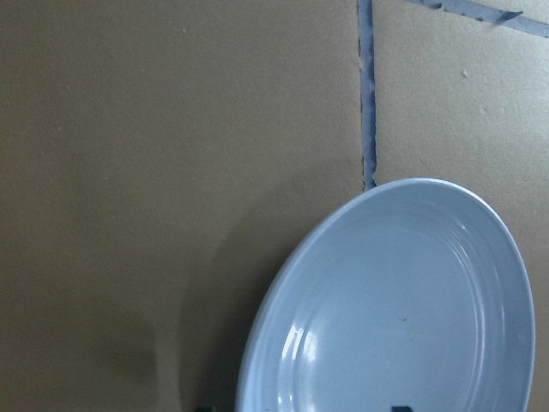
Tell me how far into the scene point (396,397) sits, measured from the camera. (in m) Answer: 0.217 m
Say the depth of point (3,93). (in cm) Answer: 13.4 cm
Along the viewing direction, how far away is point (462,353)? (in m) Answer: 0.246 m
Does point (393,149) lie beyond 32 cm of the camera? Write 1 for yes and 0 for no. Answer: 0
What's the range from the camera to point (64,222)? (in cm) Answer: 14.4 cm
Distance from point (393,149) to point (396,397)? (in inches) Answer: 5.3 in
